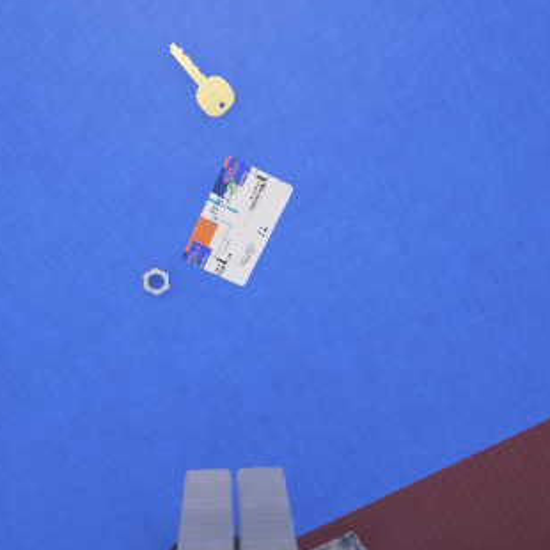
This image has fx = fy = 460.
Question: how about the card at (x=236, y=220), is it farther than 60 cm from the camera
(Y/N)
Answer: N

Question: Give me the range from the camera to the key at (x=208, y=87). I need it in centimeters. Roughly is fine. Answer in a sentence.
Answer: It's roughly 31 cm from the lens.

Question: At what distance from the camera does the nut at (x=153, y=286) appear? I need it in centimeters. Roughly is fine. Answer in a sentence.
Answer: It's about 35 cm away.

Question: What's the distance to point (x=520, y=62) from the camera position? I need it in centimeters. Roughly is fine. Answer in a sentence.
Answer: Its depth is about 34 cm.

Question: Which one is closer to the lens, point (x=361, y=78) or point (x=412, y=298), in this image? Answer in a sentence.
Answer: I'd say point (x=361, y=78).

